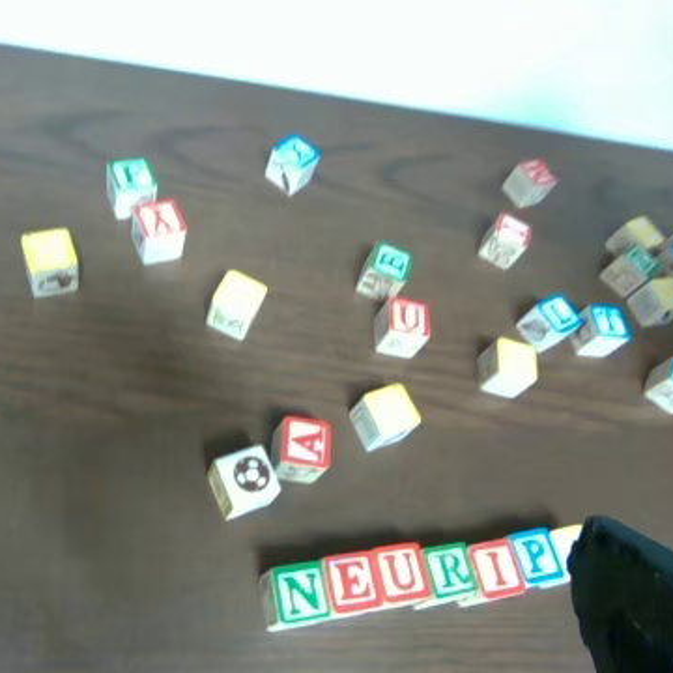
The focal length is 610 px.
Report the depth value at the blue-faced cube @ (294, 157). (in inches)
19.3 inches.

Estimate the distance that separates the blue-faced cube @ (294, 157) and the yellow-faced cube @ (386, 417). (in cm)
22.9 centimeters.

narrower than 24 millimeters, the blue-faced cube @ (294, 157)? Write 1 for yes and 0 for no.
0

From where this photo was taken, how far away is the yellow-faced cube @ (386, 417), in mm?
387 millimeters.

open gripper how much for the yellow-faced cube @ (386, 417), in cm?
4.1 centimeters.

